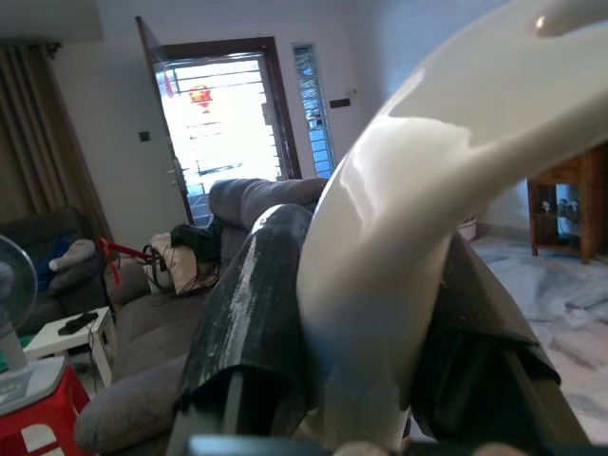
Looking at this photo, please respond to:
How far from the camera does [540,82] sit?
2.01 inches

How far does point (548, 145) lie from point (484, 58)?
0.69 inches

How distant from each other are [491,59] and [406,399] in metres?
0.057

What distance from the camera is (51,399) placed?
3.916ft

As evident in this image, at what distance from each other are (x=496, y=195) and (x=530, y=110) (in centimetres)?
1.3

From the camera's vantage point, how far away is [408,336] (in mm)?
59

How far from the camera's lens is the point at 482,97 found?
0.056 metres

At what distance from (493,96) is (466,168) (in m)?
0.011

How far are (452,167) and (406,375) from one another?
0.034m

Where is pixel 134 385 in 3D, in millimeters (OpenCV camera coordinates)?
(-409, 393, 930)

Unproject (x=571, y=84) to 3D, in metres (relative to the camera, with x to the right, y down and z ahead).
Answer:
(0.033, -0.017, 0.048)

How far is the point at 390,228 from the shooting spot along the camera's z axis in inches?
2.37

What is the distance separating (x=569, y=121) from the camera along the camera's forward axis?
0.048 metres

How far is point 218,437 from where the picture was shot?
6.1cm

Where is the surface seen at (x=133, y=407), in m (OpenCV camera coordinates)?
(-0.382, 0.414, 0.864)

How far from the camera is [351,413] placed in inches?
2.68

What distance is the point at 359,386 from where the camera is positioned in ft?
0.208
